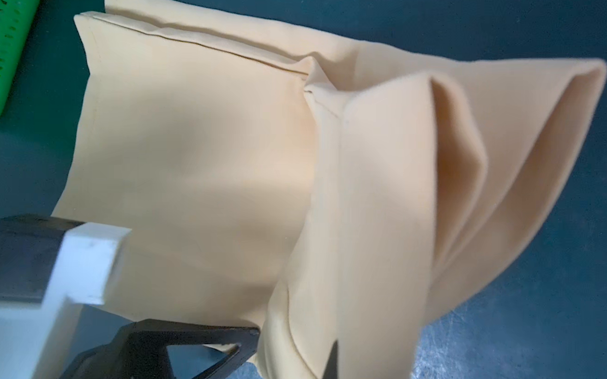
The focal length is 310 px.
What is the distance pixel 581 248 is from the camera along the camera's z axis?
0.536ft

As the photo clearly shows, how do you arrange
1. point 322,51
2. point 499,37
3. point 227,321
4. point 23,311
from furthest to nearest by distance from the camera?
point 227,321 > point 322,51 > point 499,37 > point 23,311

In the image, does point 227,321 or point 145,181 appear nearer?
point 227,321

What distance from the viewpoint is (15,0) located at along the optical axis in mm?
312

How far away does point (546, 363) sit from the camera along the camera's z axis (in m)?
0.17

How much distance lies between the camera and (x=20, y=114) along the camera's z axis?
361 millimetres

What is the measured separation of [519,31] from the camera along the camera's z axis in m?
0.17

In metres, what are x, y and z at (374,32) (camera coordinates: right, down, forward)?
(0.051, -0.105, 0.212)

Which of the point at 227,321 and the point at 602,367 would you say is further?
the point at 227,321

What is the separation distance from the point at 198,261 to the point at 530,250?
23.7 cm

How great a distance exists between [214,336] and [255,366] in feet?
0.19

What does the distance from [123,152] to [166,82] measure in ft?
0.22

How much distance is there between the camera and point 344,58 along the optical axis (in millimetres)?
214

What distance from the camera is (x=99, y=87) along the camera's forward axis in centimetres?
29.3

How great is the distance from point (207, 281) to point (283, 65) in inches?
6.41

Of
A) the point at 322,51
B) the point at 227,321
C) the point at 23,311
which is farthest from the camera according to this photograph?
the point at 227,321

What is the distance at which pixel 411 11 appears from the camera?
201mm

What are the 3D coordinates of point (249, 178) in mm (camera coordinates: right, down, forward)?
(-38, -8, 244)

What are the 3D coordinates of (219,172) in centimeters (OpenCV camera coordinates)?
(-6.2, -1.3, 25.3)

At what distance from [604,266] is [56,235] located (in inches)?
11.23

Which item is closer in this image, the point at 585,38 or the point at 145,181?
the point at 585,38

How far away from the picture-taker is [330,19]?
0.737 feet

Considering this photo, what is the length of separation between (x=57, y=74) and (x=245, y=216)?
24.4 centimetres
